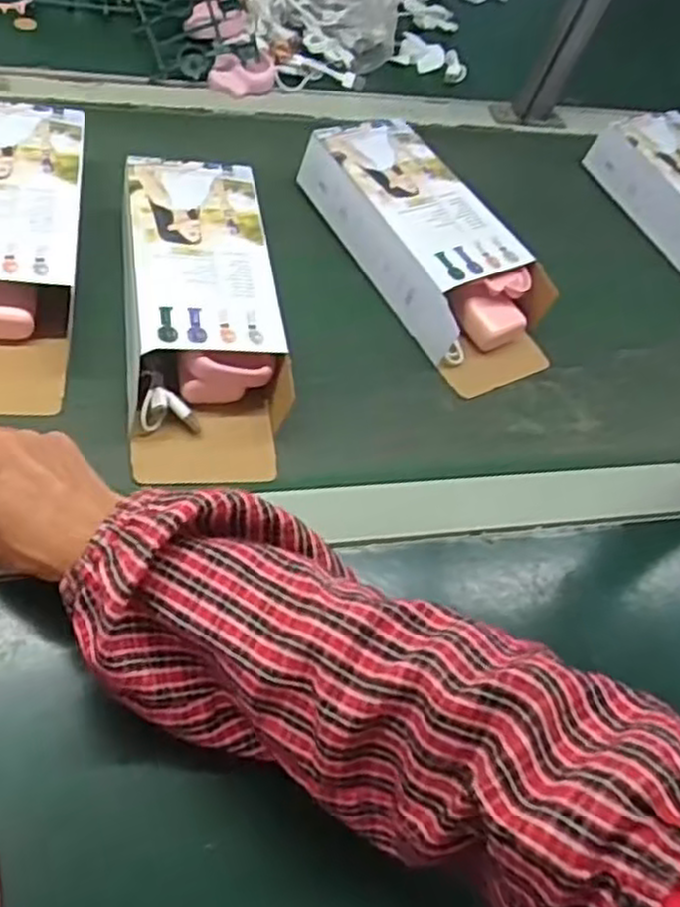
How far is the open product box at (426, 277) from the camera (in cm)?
63.1
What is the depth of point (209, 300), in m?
0.514
